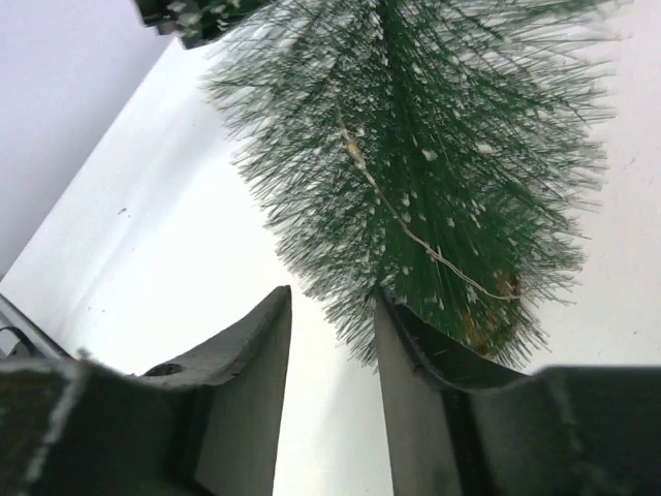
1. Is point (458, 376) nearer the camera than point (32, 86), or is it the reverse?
point (458, 376)
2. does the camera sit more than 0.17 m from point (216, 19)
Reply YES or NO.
YES
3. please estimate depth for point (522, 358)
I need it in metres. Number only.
0.239
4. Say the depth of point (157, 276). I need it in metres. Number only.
0.429
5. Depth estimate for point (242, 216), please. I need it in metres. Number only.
0.411
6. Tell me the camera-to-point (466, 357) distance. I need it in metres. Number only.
0.083
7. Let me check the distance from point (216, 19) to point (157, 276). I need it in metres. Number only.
0.276
